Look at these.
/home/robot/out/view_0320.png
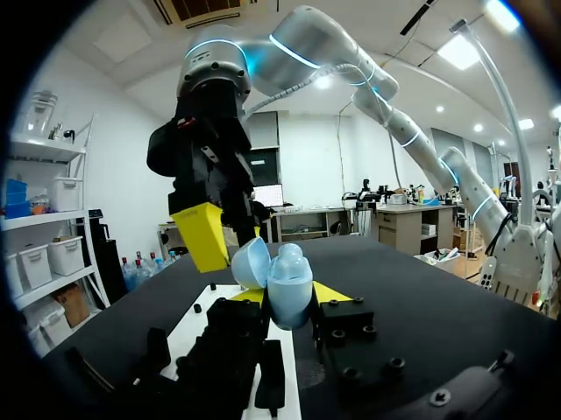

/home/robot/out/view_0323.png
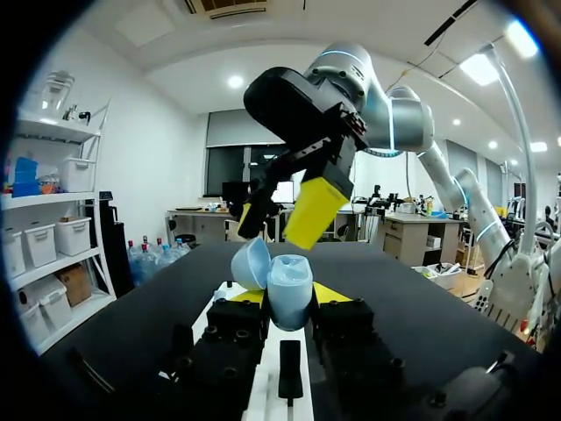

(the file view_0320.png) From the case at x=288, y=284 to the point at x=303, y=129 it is 3112 millimeters.
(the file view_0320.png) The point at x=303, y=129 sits 2832 millimeters from the camera.
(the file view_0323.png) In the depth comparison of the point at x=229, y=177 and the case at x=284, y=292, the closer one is the case at x=284, y=292.
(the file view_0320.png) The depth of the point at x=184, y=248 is 2052 millimeters.
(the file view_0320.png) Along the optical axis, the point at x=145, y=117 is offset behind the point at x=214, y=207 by 1629 millimeters.
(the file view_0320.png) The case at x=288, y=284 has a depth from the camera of 82 millimeters.
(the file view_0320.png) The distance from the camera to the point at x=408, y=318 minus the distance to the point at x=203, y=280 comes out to -191 millimeters.
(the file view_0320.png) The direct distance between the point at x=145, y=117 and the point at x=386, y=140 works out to 3832 millimeters.
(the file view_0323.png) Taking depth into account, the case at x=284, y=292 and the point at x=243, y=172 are 3034 millimeters apart.
